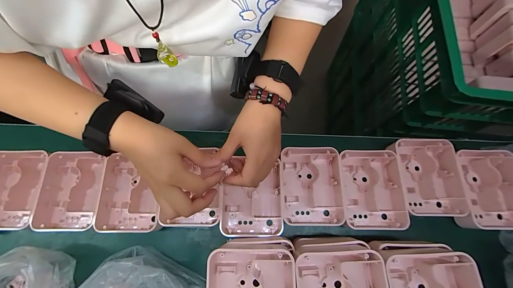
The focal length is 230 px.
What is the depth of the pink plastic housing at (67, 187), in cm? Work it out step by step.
Edge pixels: (81, 151), (59, 231)
True span ≈ 14.1 cm
Apparent span = √((81 − 59)² + (231 − 151)²) = 83 px
Distance from the camera = focal length × true span / apparent span = 230 × 14.1 / 83 = 39.1 cm
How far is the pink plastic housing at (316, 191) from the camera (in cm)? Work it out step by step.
Edge pixels: (312, 147), (312, 225)
True span ≈ 13.4 cm
Apparent span = 225 − 147 = 78 px
Distance from the camera = focal length × true span / apparent span = 230 × 13.4 / 78 = 39.5 cm
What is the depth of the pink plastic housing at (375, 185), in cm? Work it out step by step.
Edge pixels: (374, 150), (374, 229)
True span ≈ 13.7 cm
Apparent span = 229 − 150 = 79 px
Distance from the camera = focal length × true span / apparent span = 230 × 13.7 / 79 = 39.9 cm
